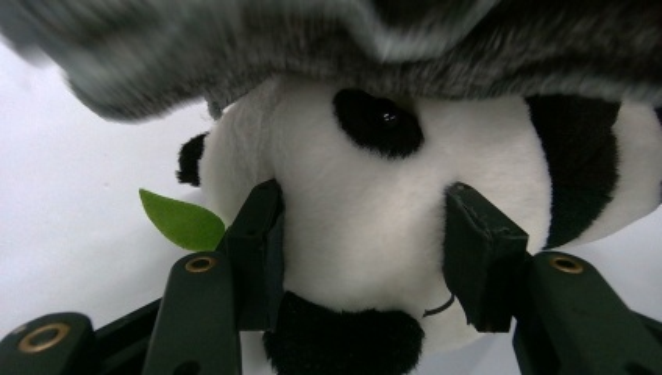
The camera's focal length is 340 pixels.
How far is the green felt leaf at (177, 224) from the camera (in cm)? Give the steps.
Real size ~ 1.7 cm
Endpoints: (172, 242), (184, 201)
Size in the image = sqrt((184 - 172)**2 + (242 - 201)**2) = 43 px
Distance = focal length * real size / size in the image = 340 * 1.7 / 43 = 13.4 cm
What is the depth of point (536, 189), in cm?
9.4
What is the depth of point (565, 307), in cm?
5.3
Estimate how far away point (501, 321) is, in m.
0.07
